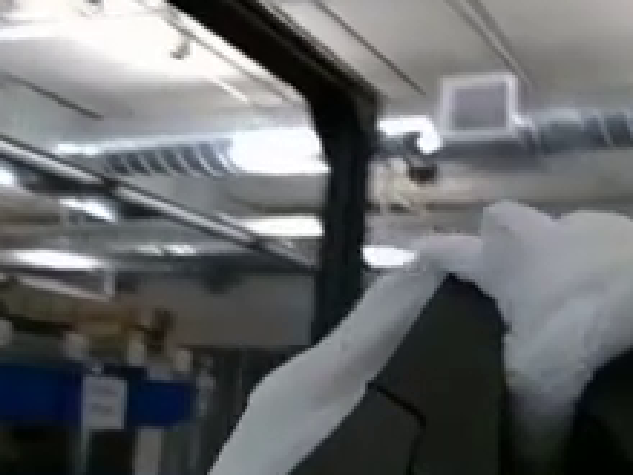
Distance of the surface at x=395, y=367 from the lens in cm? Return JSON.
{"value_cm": 8.0}
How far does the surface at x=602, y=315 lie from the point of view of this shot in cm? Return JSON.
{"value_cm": 8.1}
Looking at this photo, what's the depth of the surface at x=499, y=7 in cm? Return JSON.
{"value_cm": 359.7}
